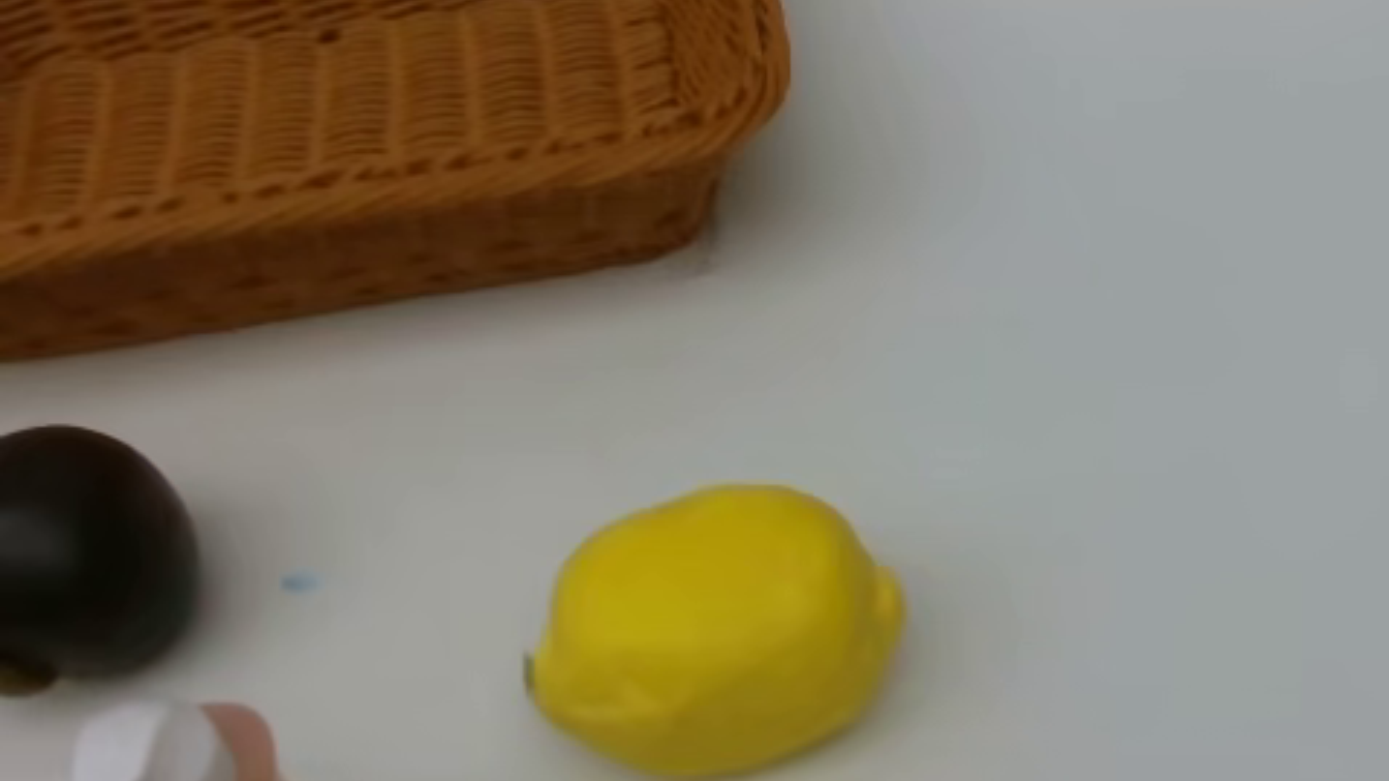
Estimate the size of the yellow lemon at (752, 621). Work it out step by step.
Actual size ≈ 8.8 cm
Edge pixels: (533, 694), (891, 575)
Apparent size = √((891 − 533)² + (694 − 575)²) = 377 px
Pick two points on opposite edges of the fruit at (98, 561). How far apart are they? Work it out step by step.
Actual size ≈ 5.9 cm
Edge pixels: (98, 436), (98, 675)
Apparent size = 675 − 436 = 239 px
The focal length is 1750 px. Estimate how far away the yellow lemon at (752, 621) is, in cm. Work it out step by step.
Distance = focal length × actual size / apparent size = 1750 × 8.8 / 377 = 40.8 cm
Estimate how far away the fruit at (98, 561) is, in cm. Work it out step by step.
Distance = focal length × actual size / apparent size = 1750 × 5.9 / 239 = 43.2 cm
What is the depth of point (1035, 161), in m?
0.576
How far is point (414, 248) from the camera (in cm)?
51.6
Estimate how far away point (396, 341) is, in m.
0.530
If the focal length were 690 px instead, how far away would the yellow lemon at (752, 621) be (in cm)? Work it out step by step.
Distance = focal length × actual size / apparent size = 690 × 8.8 / 377 = 16.1 cm
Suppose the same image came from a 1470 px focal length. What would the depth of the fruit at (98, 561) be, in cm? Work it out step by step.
Distance = focal length × actual size / apparent size = 1470 × 5.9 / 239 = 36.3 cm
